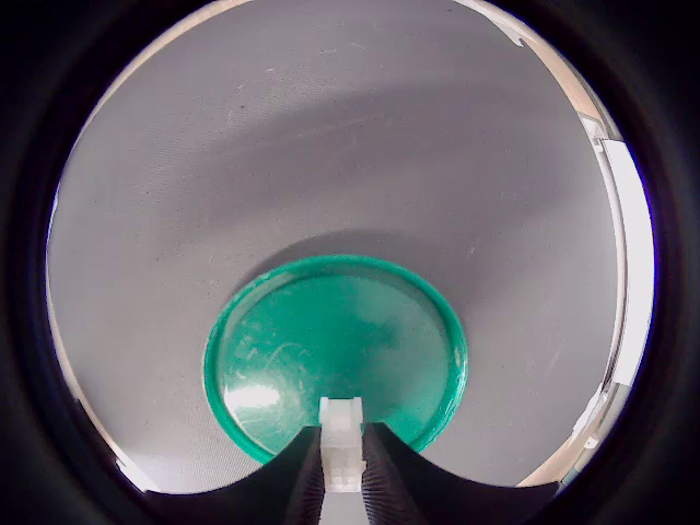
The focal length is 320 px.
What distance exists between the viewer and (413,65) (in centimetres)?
8.3

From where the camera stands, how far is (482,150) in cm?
9.2

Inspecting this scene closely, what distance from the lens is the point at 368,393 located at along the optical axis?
93 millimetres

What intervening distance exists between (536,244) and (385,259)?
0.065 m

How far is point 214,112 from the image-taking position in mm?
74

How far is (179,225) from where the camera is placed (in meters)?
0.078

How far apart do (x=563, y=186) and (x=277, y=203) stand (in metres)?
0.124

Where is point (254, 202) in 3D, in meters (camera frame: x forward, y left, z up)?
(0.082, 0.028, 0.019)

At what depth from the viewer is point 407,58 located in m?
0.082

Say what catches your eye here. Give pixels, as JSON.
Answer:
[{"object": "terminal", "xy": [341, 444]}]

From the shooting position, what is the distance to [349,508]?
106 millimetres

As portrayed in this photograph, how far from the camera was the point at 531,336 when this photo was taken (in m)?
0.107

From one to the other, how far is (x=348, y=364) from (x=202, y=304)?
4.8 cm

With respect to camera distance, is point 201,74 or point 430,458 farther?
point 430,458

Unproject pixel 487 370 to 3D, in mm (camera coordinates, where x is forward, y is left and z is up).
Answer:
(104, -52, -39)

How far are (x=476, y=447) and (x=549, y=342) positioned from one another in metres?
0.063

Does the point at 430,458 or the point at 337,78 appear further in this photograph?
the point at 430,458
